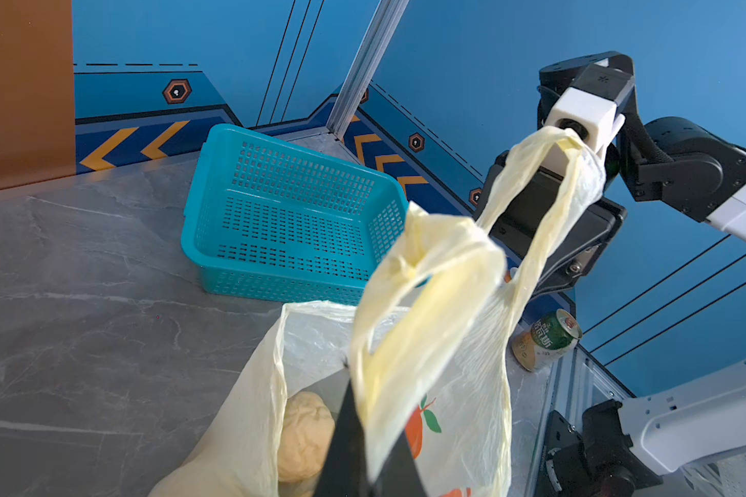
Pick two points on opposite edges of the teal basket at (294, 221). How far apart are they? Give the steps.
Real size ≈ 25.3 cm
Opposite edges: (267, 299), (314, 151)
Size in pixels = √((314 - 267)² + (299 - 151)²) = 155 px
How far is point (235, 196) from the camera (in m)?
0.60
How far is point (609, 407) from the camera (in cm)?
49.8
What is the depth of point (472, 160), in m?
0.80
